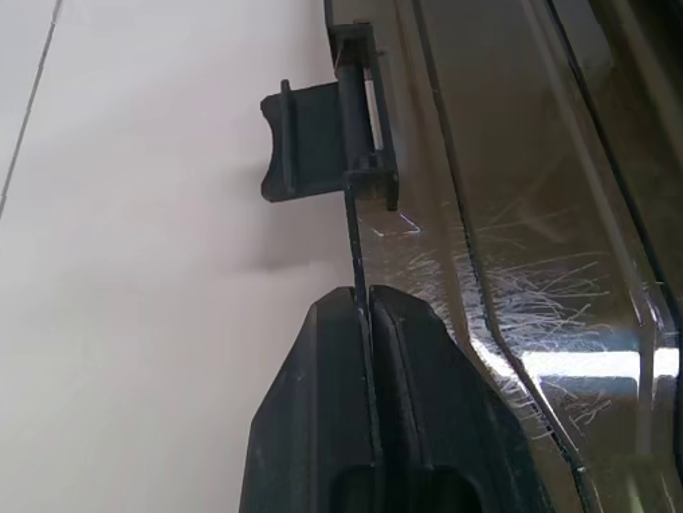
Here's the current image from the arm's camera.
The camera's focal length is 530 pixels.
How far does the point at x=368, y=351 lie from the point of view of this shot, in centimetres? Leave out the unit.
7.5
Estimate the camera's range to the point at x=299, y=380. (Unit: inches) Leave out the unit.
2.8
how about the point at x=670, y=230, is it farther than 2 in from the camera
yes
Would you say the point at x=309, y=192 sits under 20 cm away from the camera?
yes
